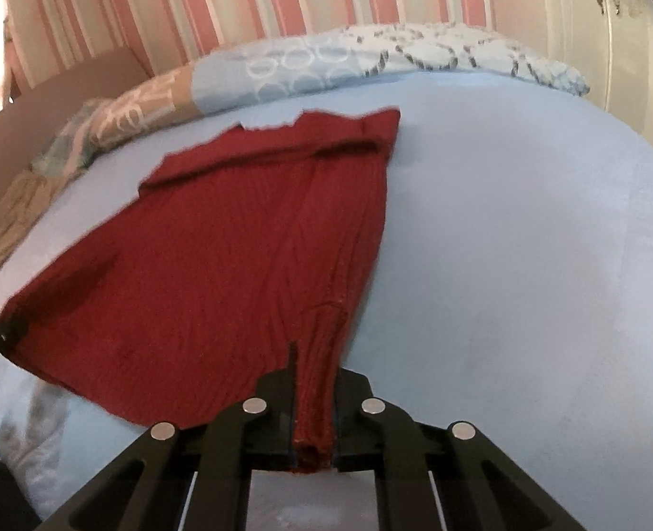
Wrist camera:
Of the spot at (151, 328) and the spot at (543, 381), the one farther from the camera is the spot at (151, 328).
The segment joining the spot at (357, 400) and the spot at (151, 328) has a length of 191 millimeters.
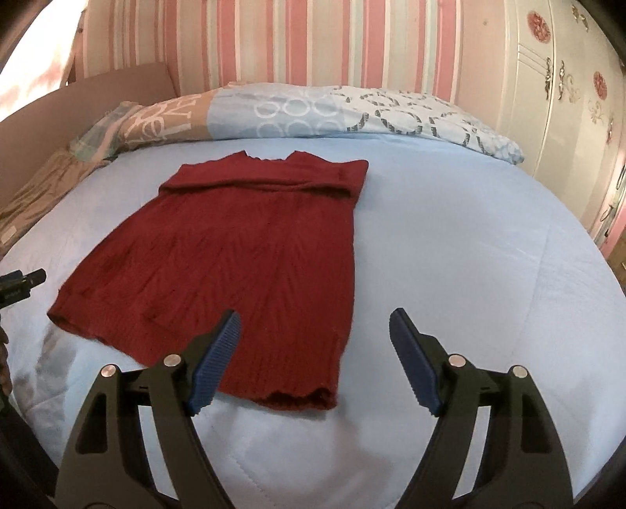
Of the spot at (212, 361) and the spot at (357, 149), the one farther from the camera is the spot at (357, 149).
The segment joining the spot at (357, 149) and the spot at (239, 404) has a length of 670 millimeters.
